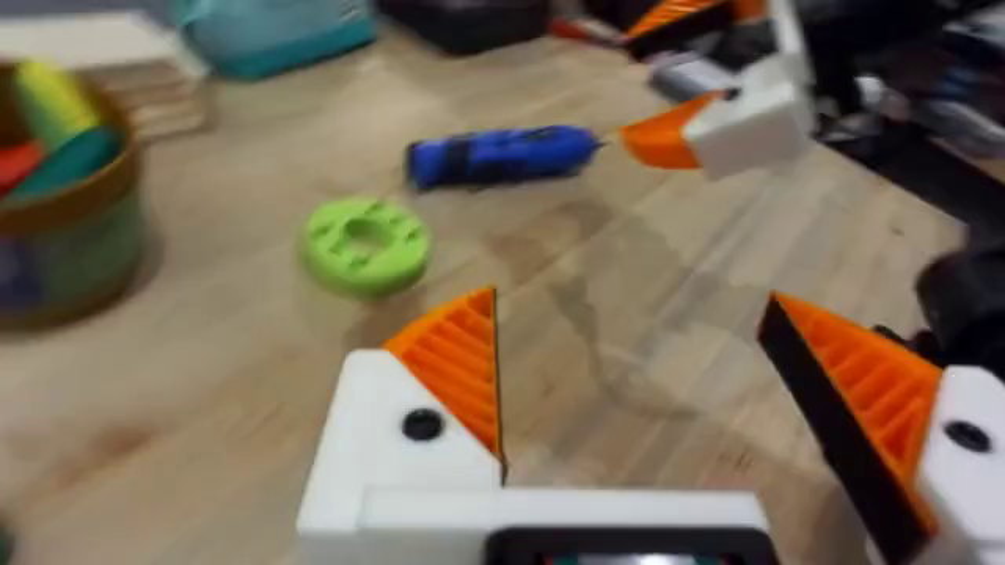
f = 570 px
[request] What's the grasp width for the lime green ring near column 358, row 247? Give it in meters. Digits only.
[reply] 0.089
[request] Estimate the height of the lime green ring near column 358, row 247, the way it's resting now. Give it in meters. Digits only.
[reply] 0.021
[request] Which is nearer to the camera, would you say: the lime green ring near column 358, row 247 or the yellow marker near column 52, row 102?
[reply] yellow marker
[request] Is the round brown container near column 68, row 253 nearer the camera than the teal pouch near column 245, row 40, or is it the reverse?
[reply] round brown container
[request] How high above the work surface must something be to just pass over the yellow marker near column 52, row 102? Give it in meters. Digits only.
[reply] 0.104
